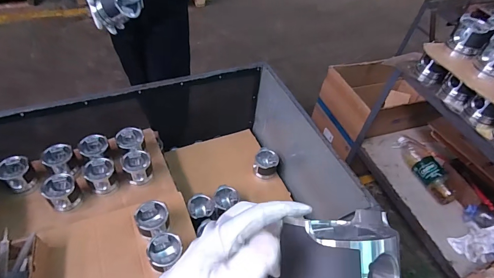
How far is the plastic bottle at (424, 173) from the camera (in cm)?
134.9
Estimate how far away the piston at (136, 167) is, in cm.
113.5
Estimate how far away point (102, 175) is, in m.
1.049
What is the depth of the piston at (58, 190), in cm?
103.7
